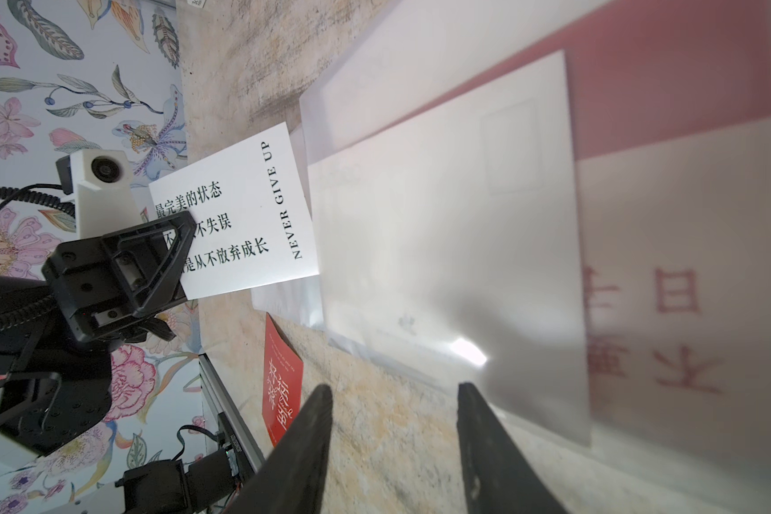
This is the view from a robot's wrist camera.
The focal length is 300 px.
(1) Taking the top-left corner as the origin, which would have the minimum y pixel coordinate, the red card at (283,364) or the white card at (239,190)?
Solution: The white card
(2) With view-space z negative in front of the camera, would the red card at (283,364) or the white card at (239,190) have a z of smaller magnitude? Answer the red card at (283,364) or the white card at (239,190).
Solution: The white card
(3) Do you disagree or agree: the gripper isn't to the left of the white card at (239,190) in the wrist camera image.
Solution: Agree
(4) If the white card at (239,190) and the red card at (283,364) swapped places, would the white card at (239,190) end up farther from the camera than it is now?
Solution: Yes
